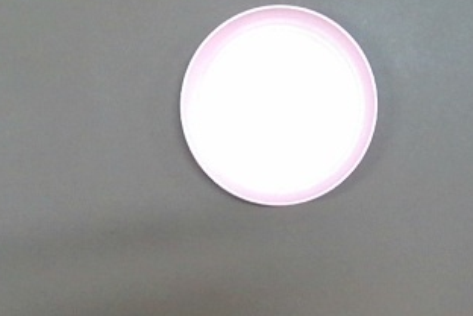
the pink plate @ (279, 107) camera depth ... 59.9 cm.
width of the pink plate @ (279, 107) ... 19.8 cm.
